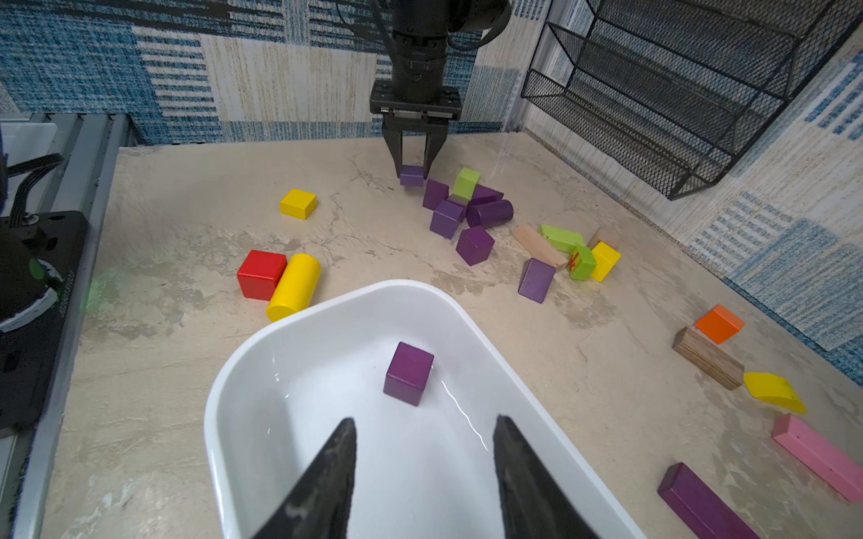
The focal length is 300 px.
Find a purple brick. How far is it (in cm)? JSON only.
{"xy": [409, 369], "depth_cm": 22.3}
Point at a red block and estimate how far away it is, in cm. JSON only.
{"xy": [262, 270], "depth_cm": 25.8}
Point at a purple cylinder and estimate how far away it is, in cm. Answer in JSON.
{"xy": [492, 214], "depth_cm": 39.6}
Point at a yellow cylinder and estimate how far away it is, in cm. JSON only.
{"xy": [295, 289], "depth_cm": 25.4}
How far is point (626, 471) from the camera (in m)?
0.238
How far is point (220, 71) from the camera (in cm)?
44.2
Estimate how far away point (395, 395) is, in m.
0.232
